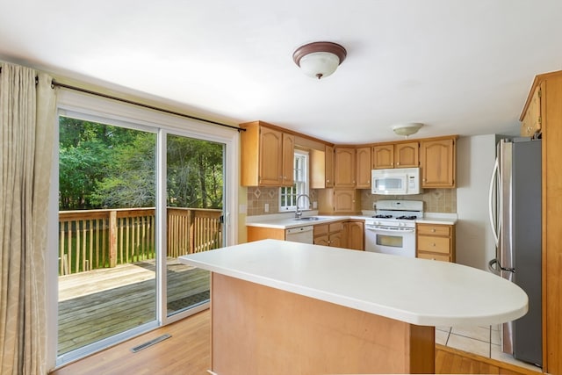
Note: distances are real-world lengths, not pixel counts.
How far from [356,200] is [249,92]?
3.55 m

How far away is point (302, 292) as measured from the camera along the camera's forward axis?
49.8 inches

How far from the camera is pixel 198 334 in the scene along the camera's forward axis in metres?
2.65

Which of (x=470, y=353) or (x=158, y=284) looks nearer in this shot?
(x=470, y=353)

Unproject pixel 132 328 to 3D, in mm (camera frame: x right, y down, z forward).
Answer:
(-1364, 1295, 2658)

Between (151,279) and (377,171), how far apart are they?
3809 millimetres

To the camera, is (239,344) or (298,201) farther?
(298,201)

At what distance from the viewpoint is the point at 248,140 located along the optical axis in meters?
3.60

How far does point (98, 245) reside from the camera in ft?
8.37

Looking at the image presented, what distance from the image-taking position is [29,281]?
184 centimetres

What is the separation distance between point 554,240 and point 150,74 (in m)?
3.09

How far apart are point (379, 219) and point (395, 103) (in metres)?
2.28

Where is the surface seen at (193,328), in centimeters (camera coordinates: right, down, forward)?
(-83, 134, 275)

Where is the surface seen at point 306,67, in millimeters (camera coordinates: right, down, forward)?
(150, -722, 1740)

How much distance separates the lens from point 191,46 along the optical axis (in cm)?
170

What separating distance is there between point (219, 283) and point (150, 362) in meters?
0.93

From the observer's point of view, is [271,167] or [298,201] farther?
[298,201]

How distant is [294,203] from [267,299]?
317cm

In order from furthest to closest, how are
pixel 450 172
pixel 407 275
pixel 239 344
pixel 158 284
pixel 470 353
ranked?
pixel 450 172, pixel 158 284, pixel 470 353, pixel 239 344, pixel 407 275

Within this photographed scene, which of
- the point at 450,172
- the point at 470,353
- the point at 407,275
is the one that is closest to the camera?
the point at 407,275

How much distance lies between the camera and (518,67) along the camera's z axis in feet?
6.37

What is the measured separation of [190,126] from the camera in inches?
120

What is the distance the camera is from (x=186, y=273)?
322 centimetres
